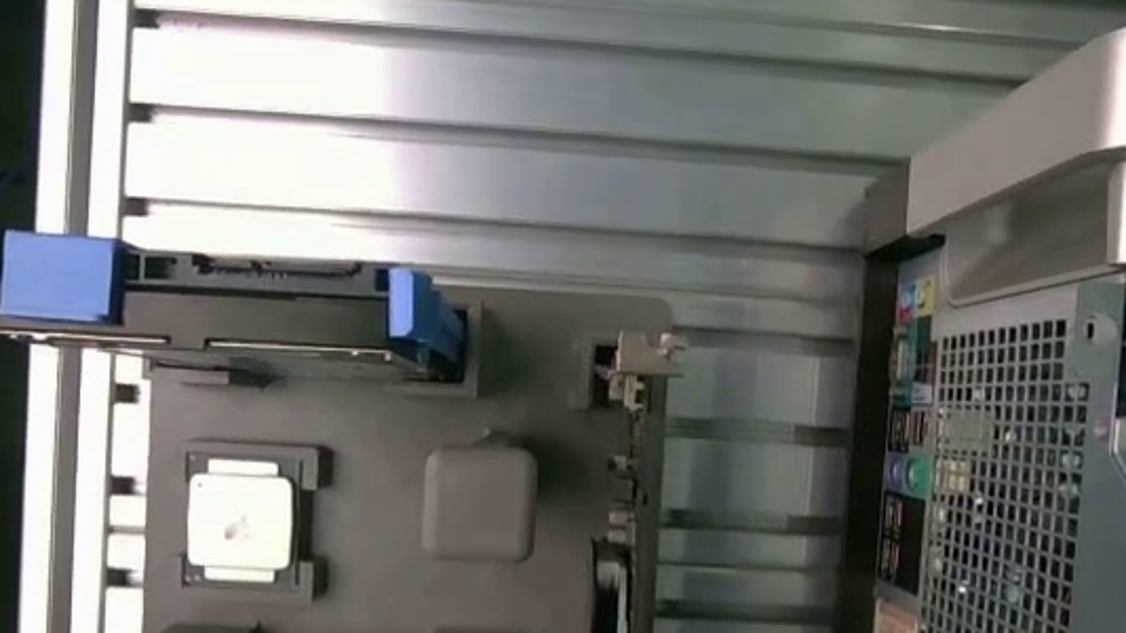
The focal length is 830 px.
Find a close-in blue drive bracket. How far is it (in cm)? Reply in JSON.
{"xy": [424, 321], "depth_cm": 20.3}
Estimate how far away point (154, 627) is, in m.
0.351
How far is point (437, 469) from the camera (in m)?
0.215
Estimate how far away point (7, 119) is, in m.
1.207
